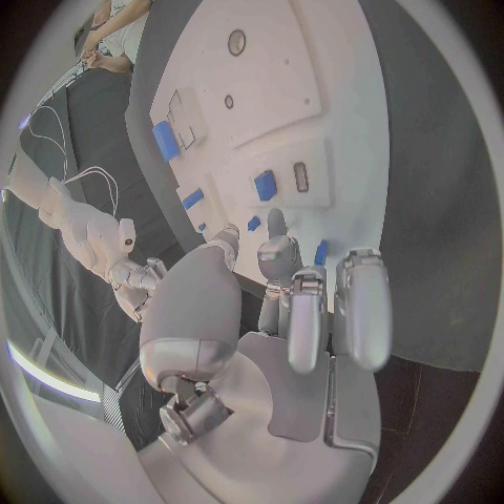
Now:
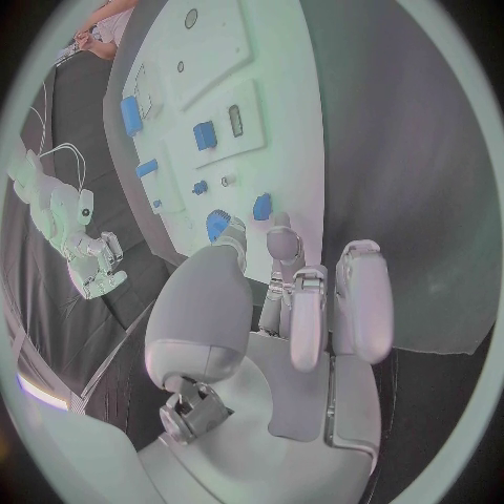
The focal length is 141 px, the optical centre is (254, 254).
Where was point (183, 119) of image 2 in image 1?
[234, 158]
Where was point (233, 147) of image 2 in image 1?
[296, 200]
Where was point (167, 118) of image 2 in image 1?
[213, 152]
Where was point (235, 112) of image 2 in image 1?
[301, 169]
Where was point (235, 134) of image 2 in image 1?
[299, 189]
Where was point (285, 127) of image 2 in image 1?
[351, 193]
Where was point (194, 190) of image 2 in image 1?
[250, 229]
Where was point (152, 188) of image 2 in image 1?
[197, 215]
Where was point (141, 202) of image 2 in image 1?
[179, 218]
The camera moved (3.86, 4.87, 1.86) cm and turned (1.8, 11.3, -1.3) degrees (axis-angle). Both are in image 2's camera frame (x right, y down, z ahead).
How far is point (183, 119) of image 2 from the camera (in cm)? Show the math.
Same point in image 1: (234, 158)
Lens distortion: too large to triangulate
Depth by eye ~ 14.0 cm
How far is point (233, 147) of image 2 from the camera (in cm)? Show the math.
Same point in image 1: (296, 200)
Lens distortion: too large to triangulate
Depth by eye ~ 12.9 cm
